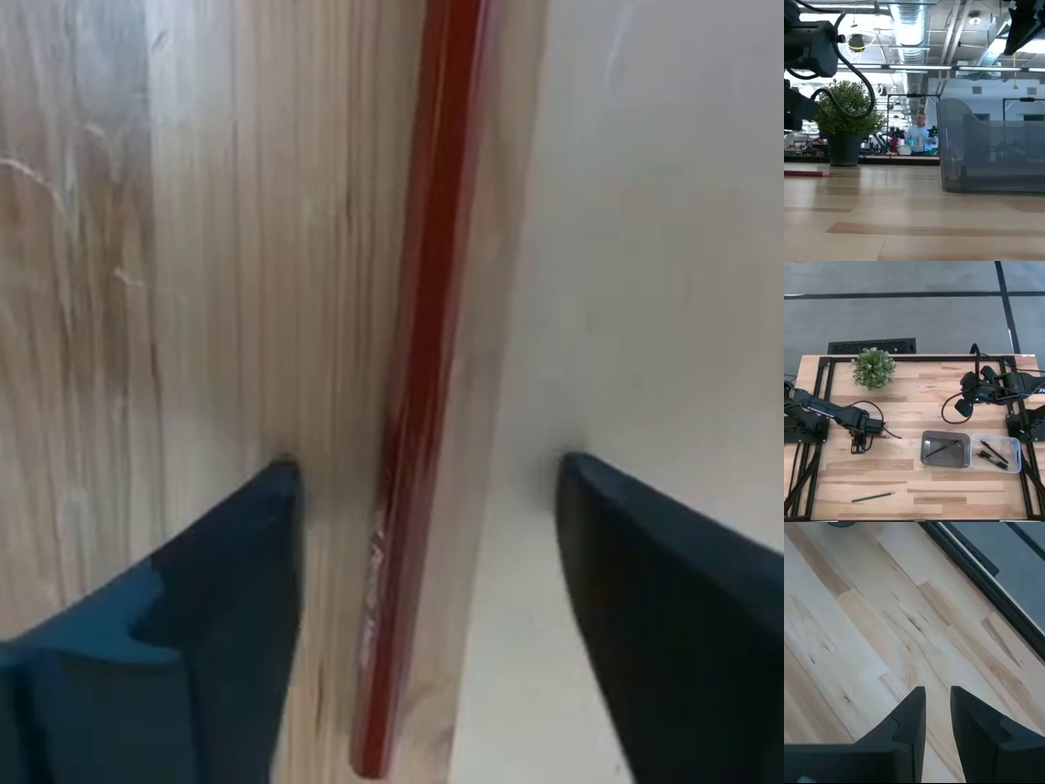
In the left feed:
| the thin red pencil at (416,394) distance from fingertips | 1.8 centimeters. |
